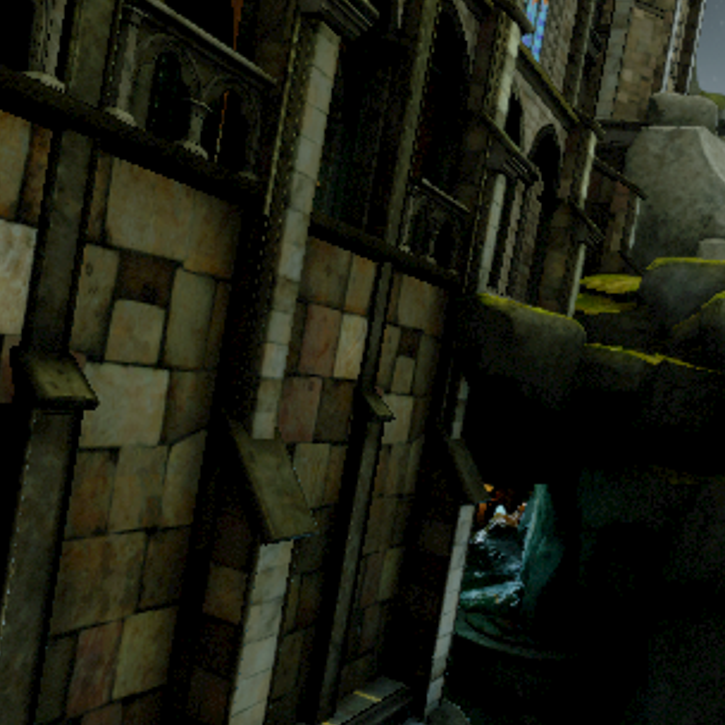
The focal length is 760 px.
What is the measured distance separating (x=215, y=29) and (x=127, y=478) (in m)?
31.9

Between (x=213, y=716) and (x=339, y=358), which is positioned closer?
(x=213, y=716)

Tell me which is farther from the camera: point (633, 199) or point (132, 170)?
point (633, 199)

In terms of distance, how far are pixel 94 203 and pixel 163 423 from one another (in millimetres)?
2646

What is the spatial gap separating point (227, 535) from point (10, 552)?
2791mm

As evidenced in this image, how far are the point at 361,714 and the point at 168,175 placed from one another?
9.71 metres

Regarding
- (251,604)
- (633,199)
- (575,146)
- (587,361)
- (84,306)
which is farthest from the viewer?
(633,199)

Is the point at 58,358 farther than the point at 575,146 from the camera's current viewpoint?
No

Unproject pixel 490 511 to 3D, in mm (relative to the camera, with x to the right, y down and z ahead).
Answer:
(7907, 9139, 45273)

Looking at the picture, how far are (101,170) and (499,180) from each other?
350 inches

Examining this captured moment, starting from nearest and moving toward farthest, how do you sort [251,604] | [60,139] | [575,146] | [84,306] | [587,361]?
[60,139], [84,306], [251,604], [587,361], [575,146]

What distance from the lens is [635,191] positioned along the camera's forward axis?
25.2 metres

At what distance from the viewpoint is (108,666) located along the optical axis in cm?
939

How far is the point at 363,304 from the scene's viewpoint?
12806 mm

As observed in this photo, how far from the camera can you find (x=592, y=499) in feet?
62.1

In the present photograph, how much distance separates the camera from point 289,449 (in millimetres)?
11710

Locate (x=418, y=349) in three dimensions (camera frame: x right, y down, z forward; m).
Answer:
(1.14, -0.22, 14.59)

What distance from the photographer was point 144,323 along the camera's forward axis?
30.0ft

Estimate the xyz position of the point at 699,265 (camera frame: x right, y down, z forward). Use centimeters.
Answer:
(927, -263, 1995)

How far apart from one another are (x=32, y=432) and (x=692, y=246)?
23.8 m

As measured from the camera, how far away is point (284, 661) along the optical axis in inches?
488

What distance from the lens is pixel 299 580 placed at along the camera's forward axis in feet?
40.7

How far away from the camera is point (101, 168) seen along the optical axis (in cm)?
845
